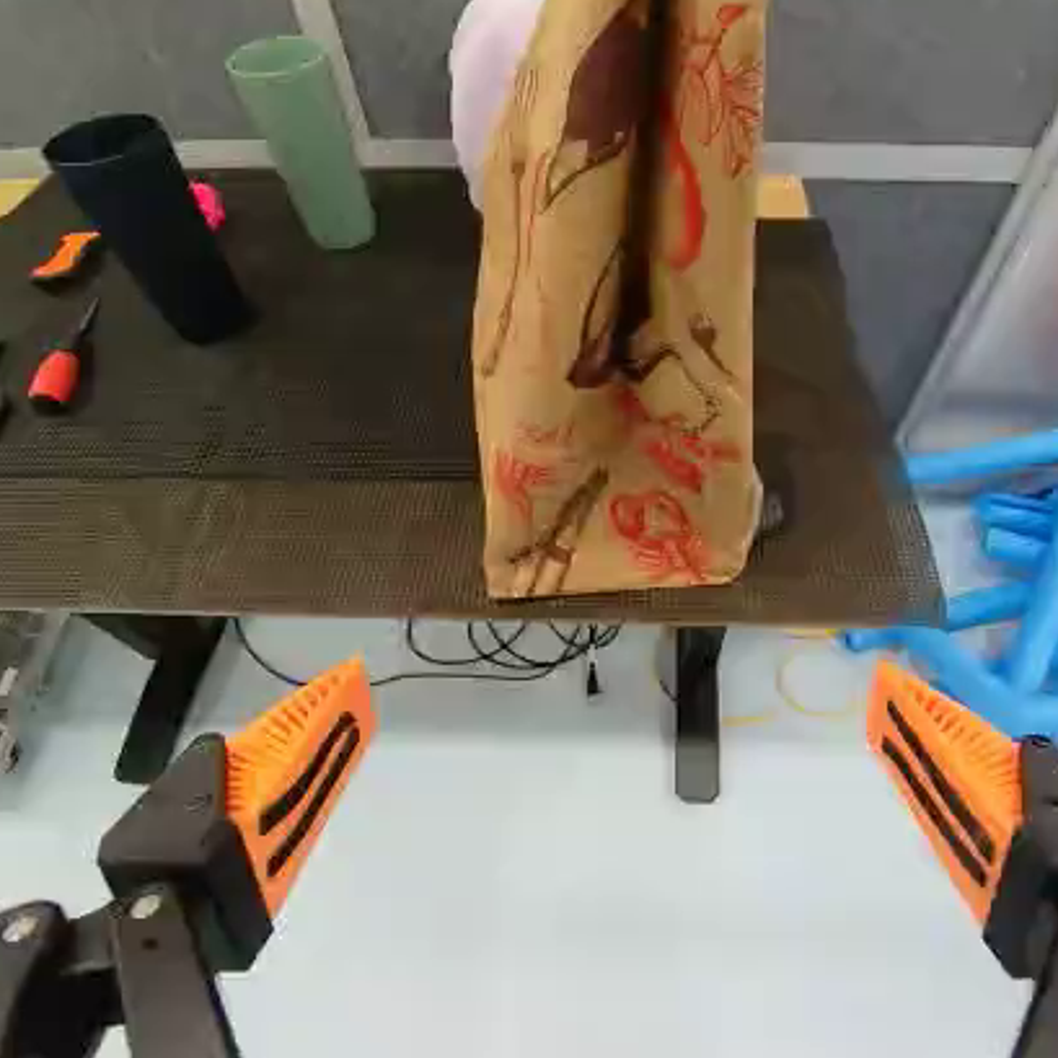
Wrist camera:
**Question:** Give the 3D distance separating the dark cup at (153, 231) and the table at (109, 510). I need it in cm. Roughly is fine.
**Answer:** 23 centimetres

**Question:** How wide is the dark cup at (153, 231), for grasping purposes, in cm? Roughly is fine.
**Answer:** 8 centimetres

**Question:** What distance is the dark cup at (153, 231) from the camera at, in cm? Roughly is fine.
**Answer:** 49 centimetres

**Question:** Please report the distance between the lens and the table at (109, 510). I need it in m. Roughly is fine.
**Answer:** 0.47 metres

